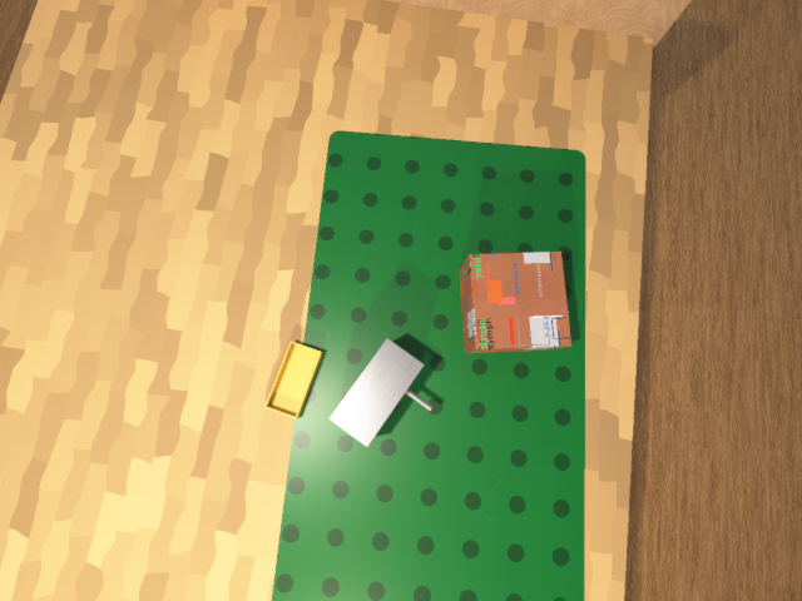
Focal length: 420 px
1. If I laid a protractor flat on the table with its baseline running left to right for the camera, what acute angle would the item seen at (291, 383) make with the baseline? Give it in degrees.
71 degrees
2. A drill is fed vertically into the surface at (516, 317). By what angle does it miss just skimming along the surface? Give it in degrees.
90 degrees
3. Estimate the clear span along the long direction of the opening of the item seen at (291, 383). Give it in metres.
0.083m
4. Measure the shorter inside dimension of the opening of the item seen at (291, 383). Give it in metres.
0.039m
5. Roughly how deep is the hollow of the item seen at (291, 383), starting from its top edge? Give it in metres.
0.015m
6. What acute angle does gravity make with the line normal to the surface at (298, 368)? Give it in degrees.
0 degrees
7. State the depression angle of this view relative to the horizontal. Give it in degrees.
80 degrees
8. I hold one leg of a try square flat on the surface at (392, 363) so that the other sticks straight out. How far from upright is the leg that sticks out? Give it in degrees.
0 degrees
